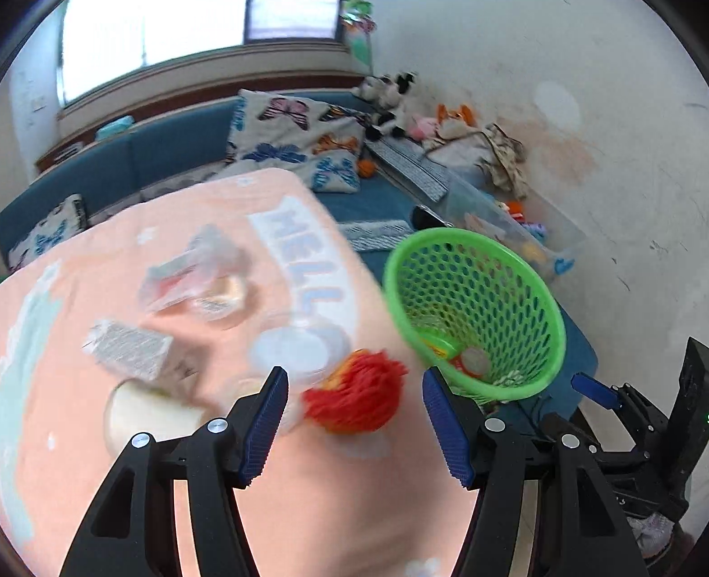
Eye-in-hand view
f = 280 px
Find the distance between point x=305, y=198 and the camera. 45.4 centimetres.
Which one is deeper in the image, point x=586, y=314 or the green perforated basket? Point x=586, y=314.
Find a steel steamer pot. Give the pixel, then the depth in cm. Not in the image.
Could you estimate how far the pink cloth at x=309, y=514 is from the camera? 16.5 centimetres.
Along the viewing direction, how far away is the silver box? 17.0 centimetres.
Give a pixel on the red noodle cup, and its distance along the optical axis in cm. Can't see any red noodle cup.
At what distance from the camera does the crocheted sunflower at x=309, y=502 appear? Can't see any crocheted sunflower.
